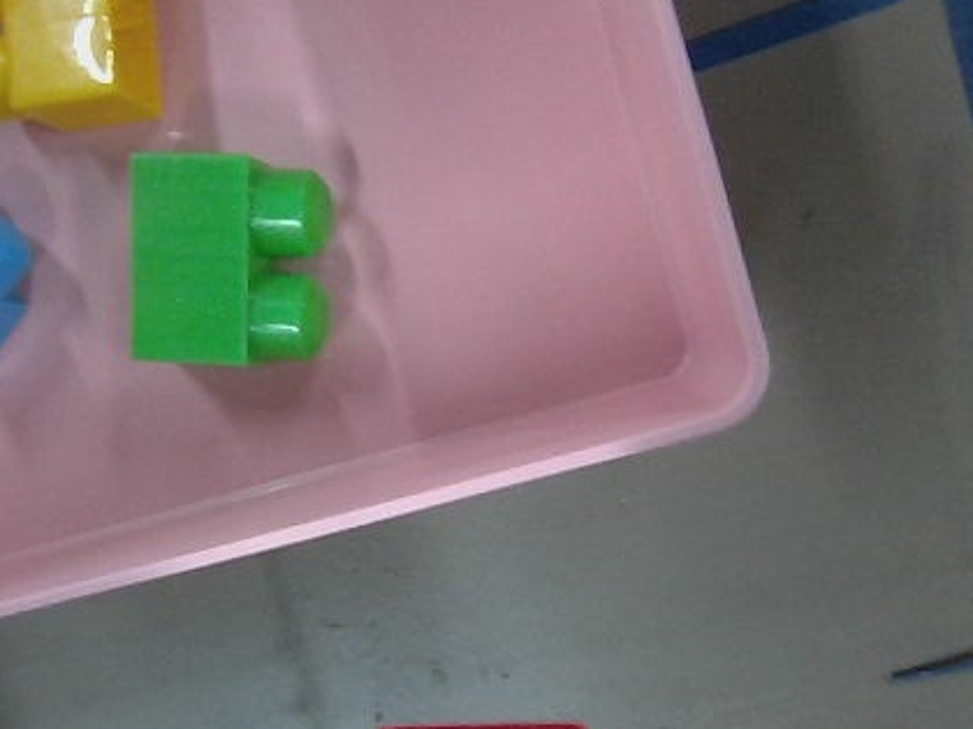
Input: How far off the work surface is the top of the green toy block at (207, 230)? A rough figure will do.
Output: about 4 centimetres
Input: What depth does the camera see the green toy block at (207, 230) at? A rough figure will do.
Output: about 33 centimetres
